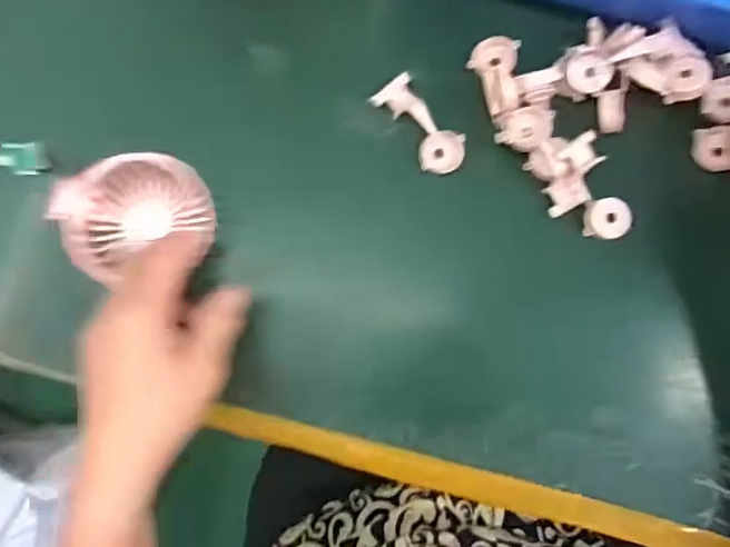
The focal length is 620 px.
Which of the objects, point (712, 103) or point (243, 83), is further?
point (243, 83)

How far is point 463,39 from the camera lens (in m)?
0.449

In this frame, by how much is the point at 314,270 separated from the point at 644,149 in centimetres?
25.4

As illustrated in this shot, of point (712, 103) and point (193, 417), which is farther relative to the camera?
point (712, 103)

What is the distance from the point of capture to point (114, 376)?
353mm

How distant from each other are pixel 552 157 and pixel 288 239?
0.204m

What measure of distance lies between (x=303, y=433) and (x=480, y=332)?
14.5 centimetres

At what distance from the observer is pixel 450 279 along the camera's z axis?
1.510 ft

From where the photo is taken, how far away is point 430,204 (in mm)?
460

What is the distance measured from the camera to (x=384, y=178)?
1.535 ft

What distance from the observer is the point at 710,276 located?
1.415ft

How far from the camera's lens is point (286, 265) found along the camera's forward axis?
483 millimetres

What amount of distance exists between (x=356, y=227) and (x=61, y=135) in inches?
9.39

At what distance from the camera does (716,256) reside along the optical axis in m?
0.426

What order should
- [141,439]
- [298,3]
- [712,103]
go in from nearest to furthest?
[141,439]
[712,103]
[298,3]

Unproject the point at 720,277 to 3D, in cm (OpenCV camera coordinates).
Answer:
(24.6, 0.3, 42.8)

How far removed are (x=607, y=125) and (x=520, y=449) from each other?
0.230m

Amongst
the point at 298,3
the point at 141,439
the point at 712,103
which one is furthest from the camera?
the point at 298,3

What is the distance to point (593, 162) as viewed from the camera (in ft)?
1.329

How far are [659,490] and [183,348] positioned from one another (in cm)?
32.6

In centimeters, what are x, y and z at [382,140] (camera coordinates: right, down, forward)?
(1.3, -9.9, 46.3)

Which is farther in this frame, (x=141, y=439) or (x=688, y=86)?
(x=688, y=86)

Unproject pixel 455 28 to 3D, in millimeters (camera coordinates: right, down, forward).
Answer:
(66, -178, 450)
